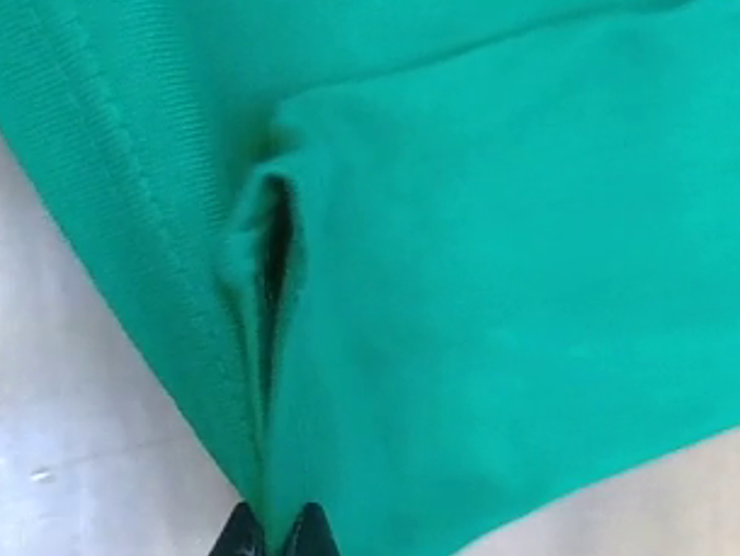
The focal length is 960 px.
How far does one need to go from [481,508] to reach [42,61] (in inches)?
5.39

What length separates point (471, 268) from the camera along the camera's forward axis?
0.706ft

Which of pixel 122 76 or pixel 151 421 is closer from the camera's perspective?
pixel 122 76

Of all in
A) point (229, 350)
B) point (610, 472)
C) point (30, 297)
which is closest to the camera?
point (229, 350)

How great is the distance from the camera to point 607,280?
8.71 inches

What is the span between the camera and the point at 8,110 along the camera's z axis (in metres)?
0.180

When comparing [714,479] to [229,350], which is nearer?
[229,350]

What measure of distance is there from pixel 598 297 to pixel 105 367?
0.113 m

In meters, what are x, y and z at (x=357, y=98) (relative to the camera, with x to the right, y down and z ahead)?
(-0.003, -0.037, 0.204)

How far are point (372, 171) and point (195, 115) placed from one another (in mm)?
43

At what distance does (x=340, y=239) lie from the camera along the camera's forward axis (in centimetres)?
20.5

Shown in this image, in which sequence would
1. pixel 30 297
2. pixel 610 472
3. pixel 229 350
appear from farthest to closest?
pixel 610 472
pixel 30 297
pixel 229 350

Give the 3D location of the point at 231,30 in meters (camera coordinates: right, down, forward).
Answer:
(-0.028, -0.049, 0.195)

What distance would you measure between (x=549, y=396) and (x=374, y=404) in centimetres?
4.3

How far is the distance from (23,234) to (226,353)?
0.065 meters

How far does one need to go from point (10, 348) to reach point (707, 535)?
0.581 ft

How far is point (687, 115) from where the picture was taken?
0.716 ft

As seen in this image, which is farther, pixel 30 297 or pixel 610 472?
pixel 610 472

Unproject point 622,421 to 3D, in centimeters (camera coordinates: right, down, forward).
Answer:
(6.0, 3.5, 22.9)

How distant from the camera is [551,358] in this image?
0.223 m

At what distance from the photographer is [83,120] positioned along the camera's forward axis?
17.5cm

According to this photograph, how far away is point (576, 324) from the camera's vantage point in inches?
8.74

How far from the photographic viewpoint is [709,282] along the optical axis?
225 mm
